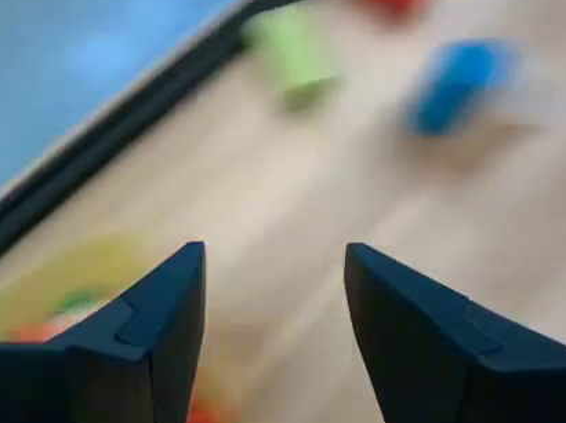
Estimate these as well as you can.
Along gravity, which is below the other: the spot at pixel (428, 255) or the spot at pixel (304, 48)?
The one that's lower is the spot at pixel (428, 255).

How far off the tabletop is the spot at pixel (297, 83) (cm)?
The spot at pixel (297, 83) is 2.5 cm above the tabletop.

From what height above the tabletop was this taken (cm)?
The lens's height over the tabletop is 26.6 cm.

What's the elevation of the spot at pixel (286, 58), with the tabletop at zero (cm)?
Measured up from the tabletop, the spot at pixel (286, 58) is at 2.6 cm.

